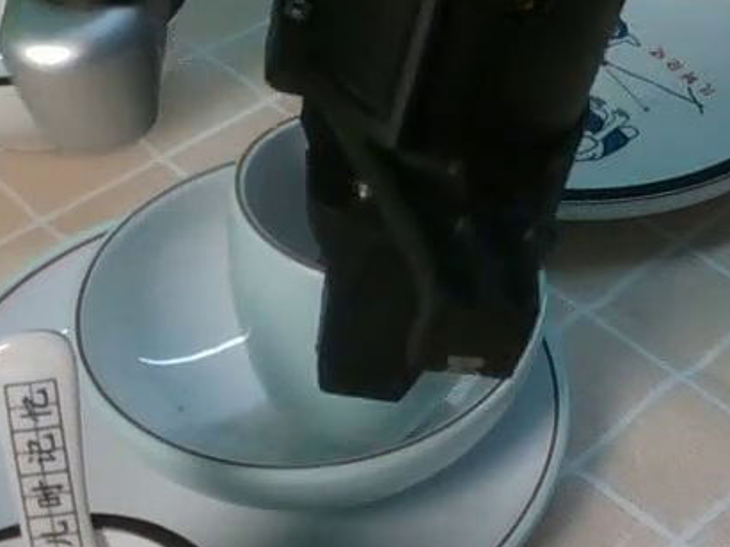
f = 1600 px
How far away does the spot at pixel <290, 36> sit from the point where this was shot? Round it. About 13 in.
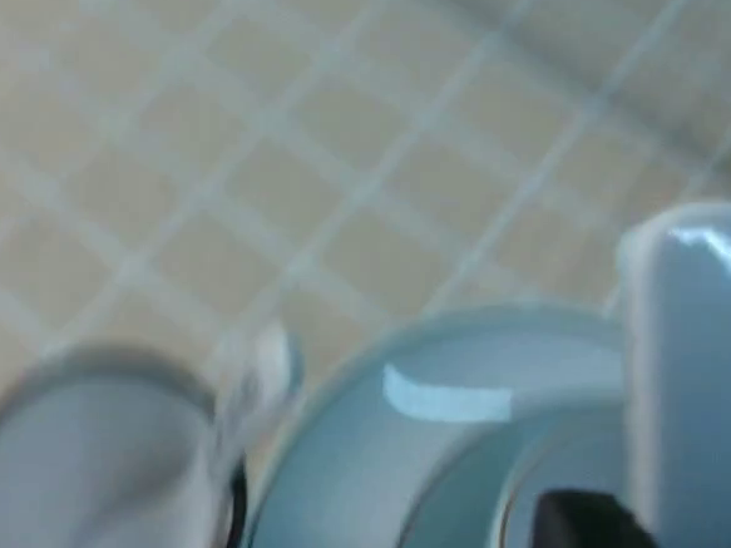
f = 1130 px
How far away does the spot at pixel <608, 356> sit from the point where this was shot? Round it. About 15 in.
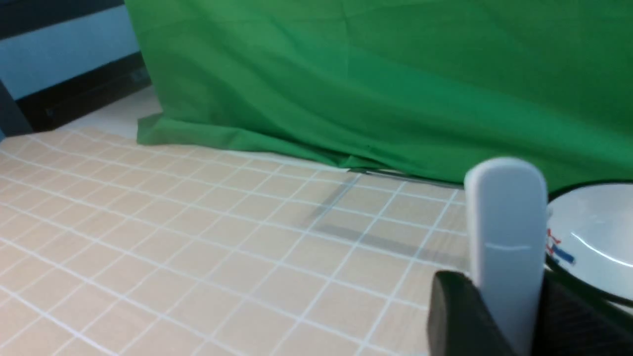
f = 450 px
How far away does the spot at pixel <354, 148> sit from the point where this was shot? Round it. About 18 in.
